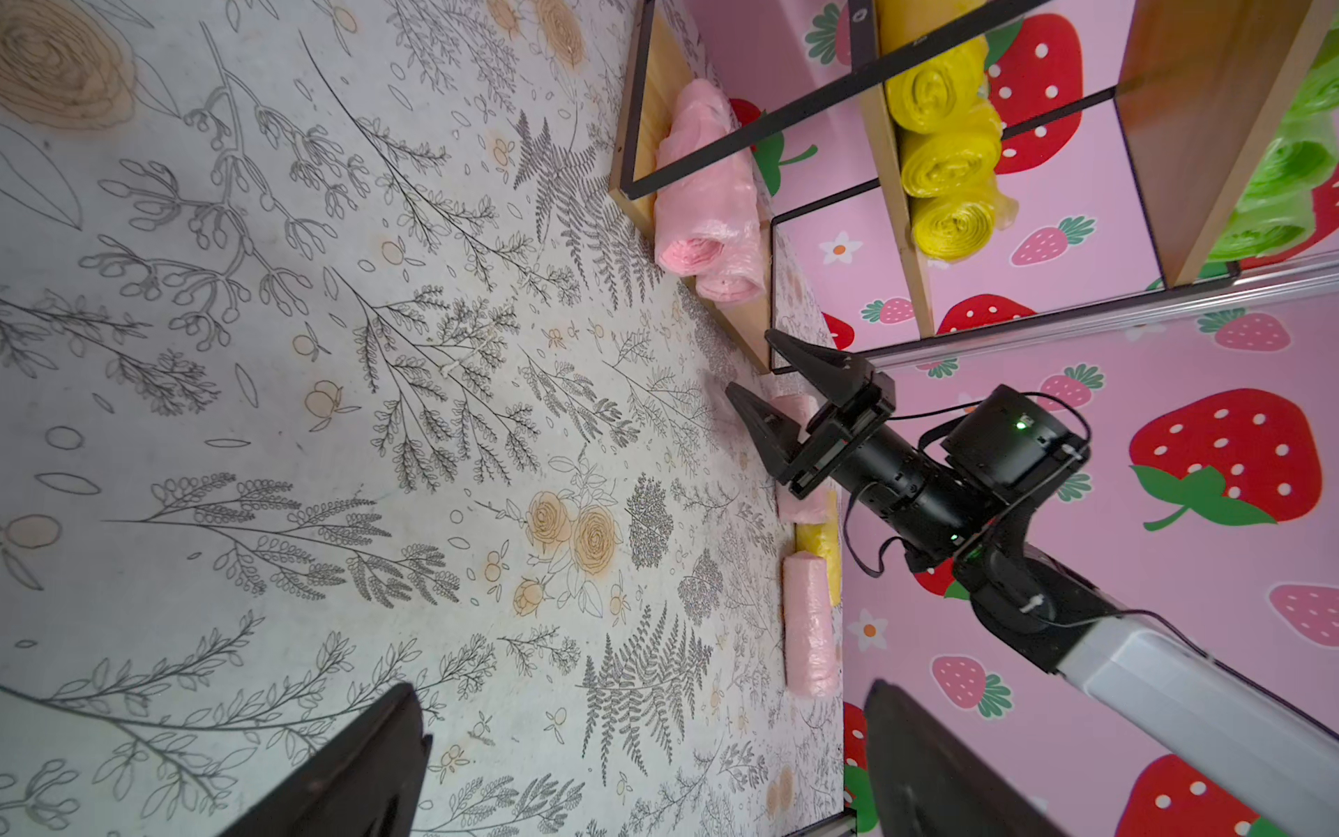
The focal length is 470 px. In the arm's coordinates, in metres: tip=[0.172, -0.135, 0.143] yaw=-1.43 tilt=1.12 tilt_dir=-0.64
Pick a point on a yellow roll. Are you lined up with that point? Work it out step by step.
Yellow roll: pixel (950, 158)
Where the gripper would land if lowered straight down: (346, 635)
Gap right in the image ≈ 0.221 m
Gap up in the image ≈ 0.245 m
Image right, in the arm's axes = (cos(yaw), sin(yaw)) = (cos(-1.43), sin(-1.43)) = (0.140, -0.990)
Image up, in the arm's axes = (-sin(yaw), cos(yaw)) = (0.990, 0.140)
Move = gap right × image right + gap up × image up = 0.221 × (0.140, -0.990) + 0.245 × (0.990, 0.140) = (0.273, -0.184) m
Goal = tip + move = (0.172, -0.135) + (0.273, -0.184) = (0.445, -0.319) m
Length of the move = √(0.273² + (-0.184)²) = 0.329 m
Lined up (within 0.02 m)? 0.329 ≥ 0.02, so no
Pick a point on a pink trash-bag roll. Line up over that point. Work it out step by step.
Pink trash-bag roll: pixel (708, 204)
Where the gripper would land if lowered straight down: (346, 635)
Gap right in the image ≈ 0.171 m
Gap up in the image ≈ 0.246 m
Image right, in the arm's axes = (cos(yaw), sin(yaw)) = (cos(-1.43), sin(-1.43)) = (0.140, -0.990)
Image up, in the arm's axes = (-sin(yaw), cos(yaw)) = (0.990, 0.140)
Move = gap right × image right + gap up × image up = 0.171 × (0.140, -0.990) + 0.246 × (0.990, 0.140) = (0.267, -0.135) m
Goal = tip + move = (0.172, -0.135) + (0.267, -0.135) = (0.439, -0.270) m
Length of the move = √(0.267² + (-0.135)²) = 0.299 m
Lined up already (within 0.02 m)? 0.299 ≥ 0.02, so no
